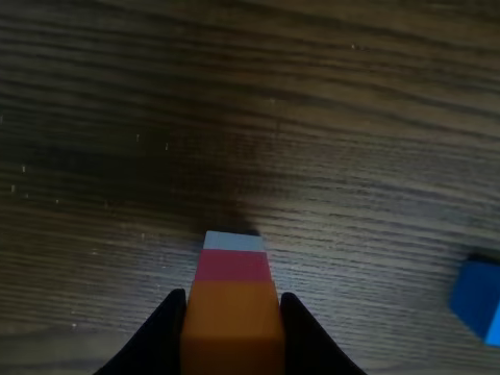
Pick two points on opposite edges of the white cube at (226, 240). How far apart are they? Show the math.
True size ≈ 2.5 cm
Edge pixels: (204, 240), (263, 242)
Size in pixels = √((263 - 204)² + (242 - 240)²) = 59 px
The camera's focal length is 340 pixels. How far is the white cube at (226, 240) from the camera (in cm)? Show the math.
Depth = focal length × true size / size in pixels = 340 × 2.5 / 59 = 14.4 cm
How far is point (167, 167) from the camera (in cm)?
15.0
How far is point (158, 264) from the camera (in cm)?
16.1
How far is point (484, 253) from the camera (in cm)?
15.8
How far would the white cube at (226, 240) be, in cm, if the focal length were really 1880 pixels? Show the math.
Depth = focal length × true size / size in pixels = 1880 × 2.5 / 59 = 79.7 cm
